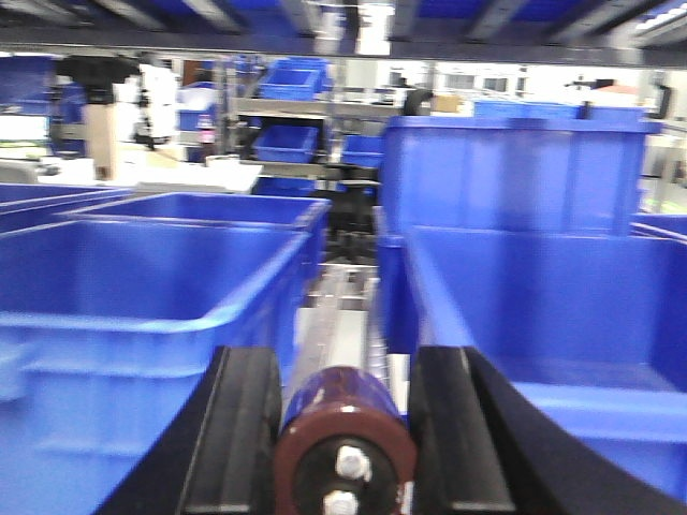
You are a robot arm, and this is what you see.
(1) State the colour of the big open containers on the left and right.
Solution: Blue
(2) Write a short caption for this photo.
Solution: A robot gripper faces large storage bins in a workspace lined with shelves.
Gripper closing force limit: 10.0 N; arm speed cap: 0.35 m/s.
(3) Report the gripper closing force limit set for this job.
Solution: The gripper closing force limit is 10.0 N.
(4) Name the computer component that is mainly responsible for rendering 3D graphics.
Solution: The graphics processing unit (GPU)
(5) How far is the surface at column 269, row 38 from the surface at column 450, row 122 in metres? Leave out the unit.
Solution: 0.489
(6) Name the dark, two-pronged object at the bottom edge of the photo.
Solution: A robot gripper
(7) Camera-to-point at column 347, row 435 range in metres? Leave out the unit.
Solution: 0.099
(8) distance from the point at column 347, row 435 to the tall blue crate at column 505, row 172 in metres? Leave out the unit.
Solution: 0.653
